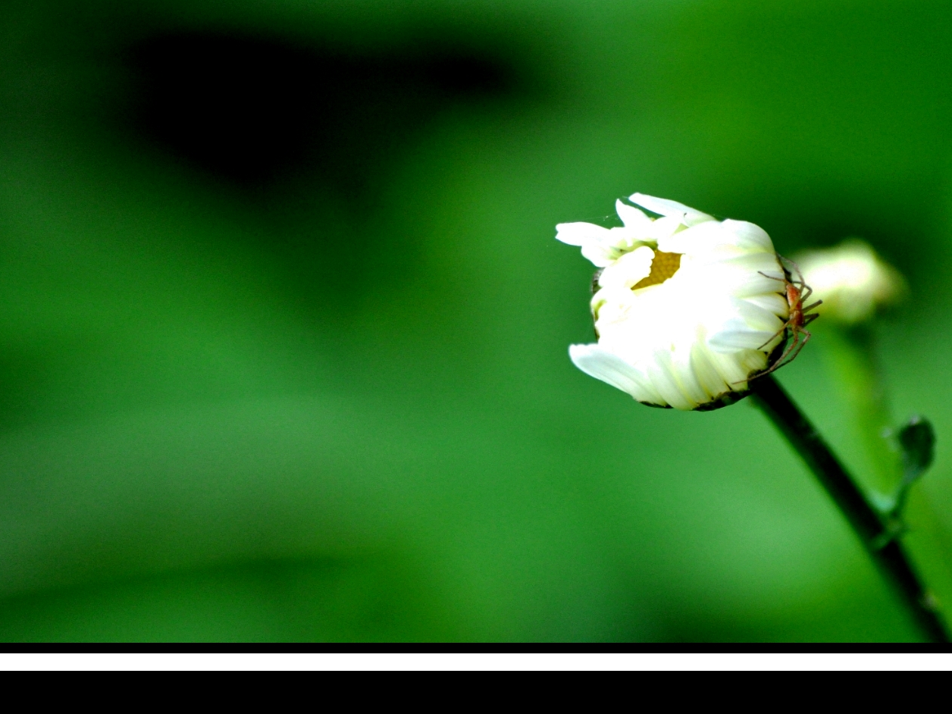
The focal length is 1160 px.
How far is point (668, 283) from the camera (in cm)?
9.4
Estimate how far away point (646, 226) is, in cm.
9.6
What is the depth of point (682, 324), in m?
0.093
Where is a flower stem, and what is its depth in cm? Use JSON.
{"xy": [850, 505], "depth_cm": 10.4}
